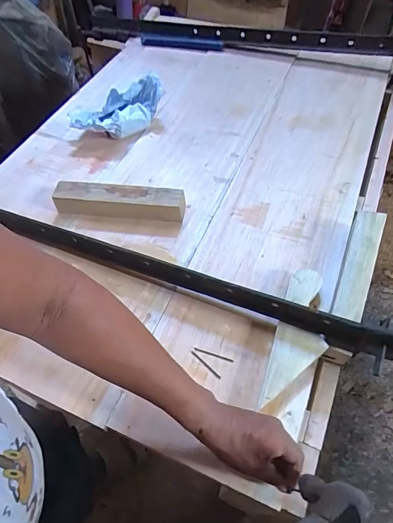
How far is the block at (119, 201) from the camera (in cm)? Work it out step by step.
Endpoints: (51, 197), (186, 207)
Real size ≈ 27.5 cm
Size in the image = √((186 − 51)² + (207 − 197)²) = 135 px
Focal length ≈ 350 px
Distance = focal length × real size / size in the image = 350 × 27.5 / 135 = 71.3 cm
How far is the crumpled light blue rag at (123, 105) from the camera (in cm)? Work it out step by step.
Endpoints: (69, 126), (162, 88)
Real size ≈ 25.3 cm
Size in the image = √((162 − 69)² + (126 − 88)²) = 100 px
Distance = focal length × real size / size in the image = 350 × 25.3 / 100 = 88.5 cm
